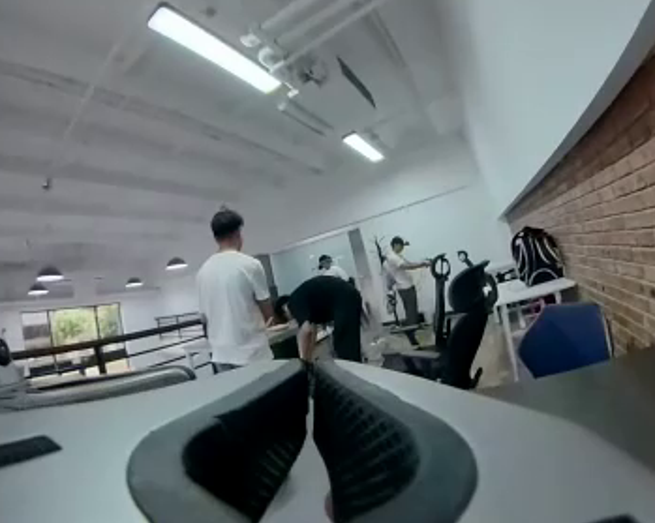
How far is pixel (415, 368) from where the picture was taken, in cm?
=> Looks like 180.0 centimeters.
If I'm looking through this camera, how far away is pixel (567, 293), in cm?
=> It's roughly 163.0 centimeters from the lens.
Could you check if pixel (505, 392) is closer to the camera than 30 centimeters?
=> Nope
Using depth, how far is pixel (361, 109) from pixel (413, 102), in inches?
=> approx 45.0 inches
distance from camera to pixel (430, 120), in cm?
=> It's roughly 413.1 centimeters from the lens.
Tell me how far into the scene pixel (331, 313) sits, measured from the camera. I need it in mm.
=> Roughly 2797 millimeters.
